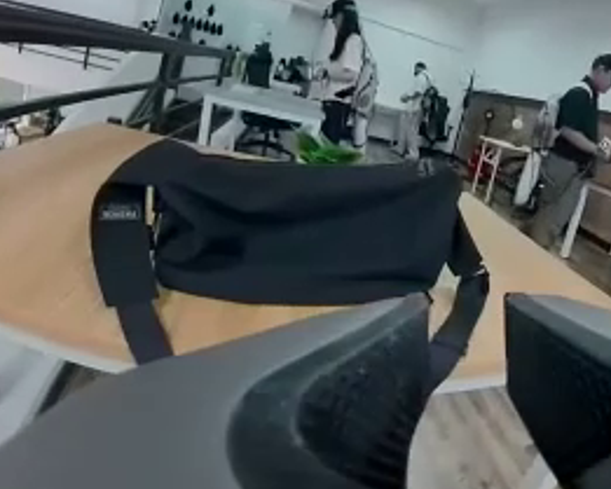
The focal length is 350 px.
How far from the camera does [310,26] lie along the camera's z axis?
5.636 m

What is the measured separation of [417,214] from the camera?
48.3cm

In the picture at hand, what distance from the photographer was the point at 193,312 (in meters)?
0.437

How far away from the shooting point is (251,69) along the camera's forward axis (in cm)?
361.5

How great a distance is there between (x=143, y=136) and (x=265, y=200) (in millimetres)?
717

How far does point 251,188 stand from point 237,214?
0.112 ft

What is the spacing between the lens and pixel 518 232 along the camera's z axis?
81.3cm

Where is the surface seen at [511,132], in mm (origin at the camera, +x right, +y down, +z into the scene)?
(2578, -1365, 3845)

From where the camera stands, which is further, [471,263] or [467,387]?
[471,263]

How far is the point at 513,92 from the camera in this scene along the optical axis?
12.991ft

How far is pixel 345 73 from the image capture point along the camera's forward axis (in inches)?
92.29

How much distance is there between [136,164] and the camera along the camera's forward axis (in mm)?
405

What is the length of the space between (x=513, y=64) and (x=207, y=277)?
16.952 ft

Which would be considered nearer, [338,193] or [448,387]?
[448,387]

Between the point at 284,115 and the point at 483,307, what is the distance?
2096 millimetres

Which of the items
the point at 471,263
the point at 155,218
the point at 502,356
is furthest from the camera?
the point at 471,263

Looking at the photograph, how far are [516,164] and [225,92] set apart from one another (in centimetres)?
329.1

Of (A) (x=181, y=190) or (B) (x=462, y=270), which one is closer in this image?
(A) (x=181, y=190)

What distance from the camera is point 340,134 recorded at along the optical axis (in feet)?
8.481

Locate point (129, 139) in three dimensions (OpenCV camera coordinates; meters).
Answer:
(-0.476, -0.245, 0.956)

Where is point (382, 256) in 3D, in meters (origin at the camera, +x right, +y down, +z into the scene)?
(0.099, 0.018, 0.474)

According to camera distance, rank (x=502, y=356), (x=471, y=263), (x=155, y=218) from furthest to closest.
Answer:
1. (x=471, y=263)
2. (x=155, y=218)
3. (x=502, y=356)

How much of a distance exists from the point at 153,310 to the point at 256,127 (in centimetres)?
373.1
